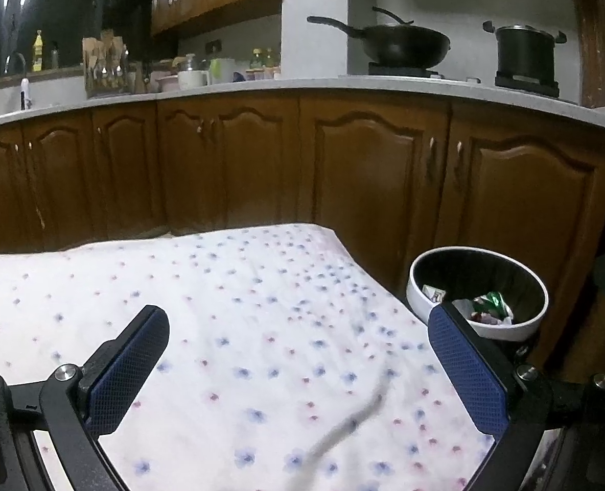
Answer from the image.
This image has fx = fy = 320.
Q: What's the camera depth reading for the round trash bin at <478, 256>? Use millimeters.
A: 447 millimeters
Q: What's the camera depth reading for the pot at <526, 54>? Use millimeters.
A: 616 millimeters
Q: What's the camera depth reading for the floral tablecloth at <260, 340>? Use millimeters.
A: 317 millimeters
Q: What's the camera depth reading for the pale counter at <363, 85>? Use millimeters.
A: 736 millimeters
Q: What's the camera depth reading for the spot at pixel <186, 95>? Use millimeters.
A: 1199 millimeters
